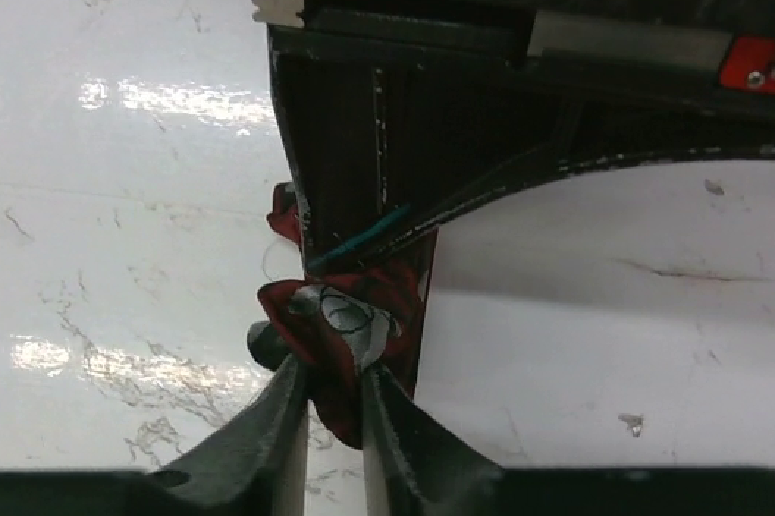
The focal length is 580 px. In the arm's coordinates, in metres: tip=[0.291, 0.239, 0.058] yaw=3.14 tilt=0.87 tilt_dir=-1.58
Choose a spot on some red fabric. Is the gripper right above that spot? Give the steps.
Red fabric: at (389, 286)
Where the gripper would land: (334, 375)
Offset right in the image ~ 0.016 m
Offset up in the image ~ 0.024 m
Image right, in the arm's axes = (cos(yaw), sin(yaw)) = (cos(3.14), sin(3.14)) = (-1.000, 0.002)
Image up, in the arm's axes = (-sin(yaw), cos(yaw)) = (-0.002, -1.000)
Move = offset right * image right + offset up * image up = 0.016 * (-1.000, 0.002) + 0.024 * (-0.002, -1.000) = (-0.016, -0.024) m
New position = tip + move = (0.291, 0.239) + (-0.016, -0.024) = (0.275, 0.215) m
Length of the move = sqrt((-0.016)**2 + (-0.024)**2) = 0.029 m
Lined up (within 0.02 m)? 0.029 >= 0.02, so no
